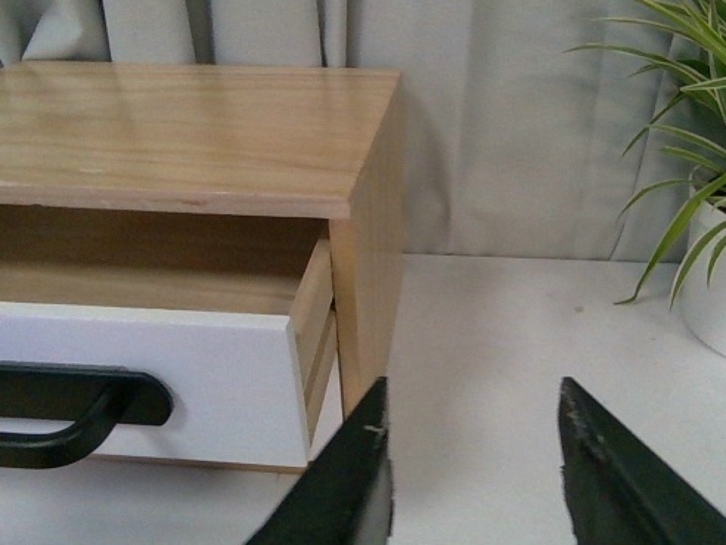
Operator: You're trying to reach the handle near column 45, row 412. Move left or right?
A) right B) left
Robot: B
Operator: In the direction the gripper is pointing, how far off is the drawer near column 164, row 347?
A) 6.8cm B) 10.3cm C) 15.5cm
Robot: B
Operator: What lateral correction lines the TCP up with the drawer near column 164, row 347?
A) right 10.5cm B) left 10.5cm
Robot: B
Operator: Distance the end effector must still advance to draw even with the handle near column 45, row 412?
A) 10.2cm B) 3.4cm C) 5.9cm D) 2.0cm
Robot: A
Operator: How big a vertical shift, in the gripper frame, aims the gripper at the handle near column 45, row 412?
A) up 10.8cm B) down 10.8cm
Robot: B
